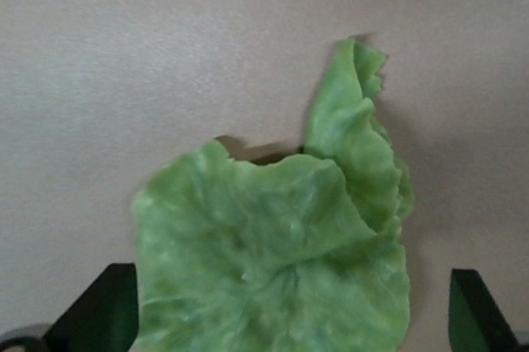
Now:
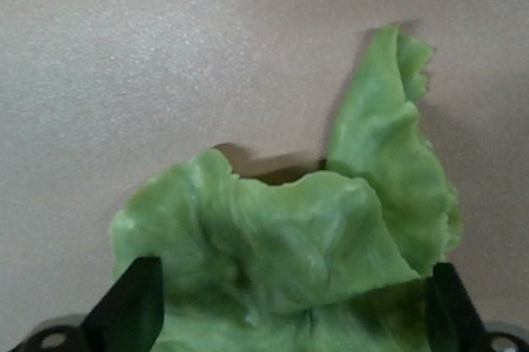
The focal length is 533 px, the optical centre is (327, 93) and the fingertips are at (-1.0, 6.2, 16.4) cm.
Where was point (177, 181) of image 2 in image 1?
[185, 167]
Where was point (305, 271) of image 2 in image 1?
[287, 233]
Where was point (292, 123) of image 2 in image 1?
[276, 118]
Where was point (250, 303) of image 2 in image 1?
[245, 262]
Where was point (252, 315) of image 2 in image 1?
[248, 272]
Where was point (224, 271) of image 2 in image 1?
[224, 237]
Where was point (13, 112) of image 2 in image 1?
[53, 115]
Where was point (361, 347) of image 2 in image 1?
[334, 291]
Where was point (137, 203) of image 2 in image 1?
[154, 185]
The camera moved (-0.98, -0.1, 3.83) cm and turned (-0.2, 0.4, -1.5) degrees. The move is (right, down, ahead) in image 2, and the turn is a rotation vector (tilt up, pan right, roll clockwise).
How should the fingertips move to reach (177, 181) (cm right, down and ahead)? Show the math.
Same point in image 1: (185, 167)
Lens distortion: small
Without the rotation = (185, 167) rotated by (0.2, -0.4, 1.5) degrees = (179, 161)
Parallax in y = 161 - 181 = -20 px
Pixels from centre = 161 - 93 = 68 px
Depth = (focal length × move down - pixels from centre × move ahead) / parallax = (533 × (-0.1) - 68 × 3.83) / (-20) = (-53.3 - 260.44) / (-20) = -313.74 / (-20) = 15.7 cm
Right of the camera = (x - centre x) × depth / focal length = (177 - 327) × 15.7 / 533 = -4.4 cm
Down from the camera = (y - centre y) × depth / focal length = (181 - 93) × 15.7 / 533 = 2.6 cm
From the fingertips = (right, down, depth) - fingertips = (-4.4, 2.6, 15.7) - (-1.0, 6.2, 16.4) = (-3.4, -3.6, -0.7) cm
Between the fingers? no
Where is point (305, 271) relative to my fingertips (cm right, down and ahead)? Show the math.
Same point in image 1: (287, 233)
Lens distortion: small
Without the rotation = (287, 233) rotated by (0.2, -0.4, 1.5) degrees = (280, 230)
Parallax in y = 230 - 271 = -41 px
Pixels from centre = 230 - 93 = 137 px
Depth = (focal length × move down - pixels from centre × move ahead) / parallax = (533 × (-0.1) - 137 × 3.83) / (-41) = (-53.3 - 524.71) / (-41) = -578.01 / (-41) = 14.1 cm
Right of the camera = (x - centre x) × depth / focal length = (305 - 327) × 14.1 / 533 = -0.6 cm
Down from the camera = (y - centre y) × depth / focal length = (271 - 93) × 14.1 / 533 = 4.7 cm
From the fingertips = (right, down, depth) - fingertips = (-0.6, 4.7, 14.1) - (-1.0, 6.2, 16.4) = (0.4, -1.5, -2.3) cm
Between the fingers? maybe
